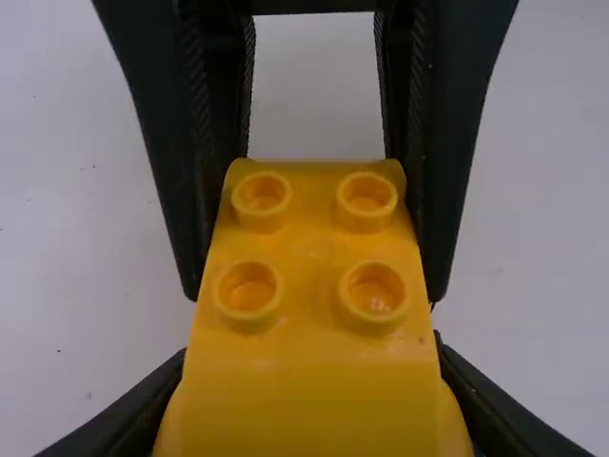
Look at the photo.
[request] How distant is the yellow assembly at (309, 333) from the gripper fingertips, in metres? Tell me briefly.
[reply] Close to 0.046 meters.
